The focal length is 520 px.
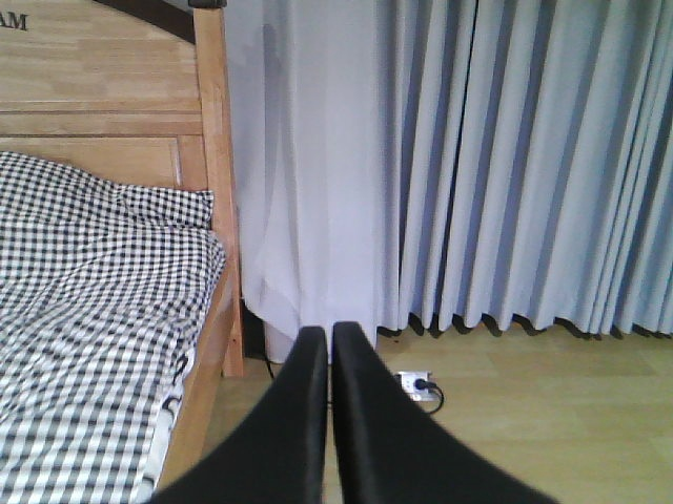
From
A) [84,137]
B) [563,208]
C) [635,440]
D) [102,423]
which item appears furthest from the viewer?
[563,208]

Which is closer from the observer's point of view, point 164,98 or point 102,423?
point 102,423

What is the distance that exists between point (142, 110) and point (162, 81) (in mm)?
88

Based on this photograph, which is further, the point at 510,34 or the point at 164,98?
the point at 510,34

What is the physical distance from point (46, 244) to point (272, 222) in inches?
22.36

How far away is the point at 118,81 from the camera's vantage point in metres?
1.239

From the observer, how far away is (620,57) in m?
1.481

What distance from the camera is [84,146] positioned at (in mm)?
1287

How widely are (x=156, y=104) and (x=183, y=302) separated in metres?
0.539

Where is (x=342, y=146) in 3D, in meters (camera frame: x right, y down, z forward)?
(0.046, -0.226, 1.419)

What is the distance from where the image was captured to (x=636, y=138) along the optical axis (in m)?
1.542

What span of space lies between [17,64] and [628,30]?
1.575 meters

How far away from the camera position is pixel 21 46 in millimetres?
1202

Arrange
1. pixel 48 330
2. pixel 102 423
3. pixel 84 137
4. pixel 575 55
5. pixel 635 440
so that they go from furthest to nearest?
pixel 575 55
pixel 635 440
pixel 84 137
pixel 48 330
pixel 102 423

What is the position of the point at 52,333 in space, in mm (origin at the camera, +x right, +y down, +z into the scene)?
(-422, 161, 812)

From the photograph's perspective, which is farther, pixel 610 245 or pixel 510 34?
pixel 610 245

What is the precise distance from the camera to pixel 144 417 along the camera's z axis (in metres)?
0.674

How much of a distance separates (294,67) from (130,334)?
79.2 cm

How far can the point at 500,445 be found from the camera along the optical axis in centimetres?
134.6

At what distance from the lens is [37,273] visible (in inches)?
41.94

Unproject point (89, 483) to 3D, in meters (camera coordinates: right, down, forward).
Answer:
(-0.258, 0.280, 0.577)

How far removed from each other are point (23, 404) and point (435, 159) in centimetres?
123.4

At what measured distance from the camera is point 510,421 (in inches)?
56.06
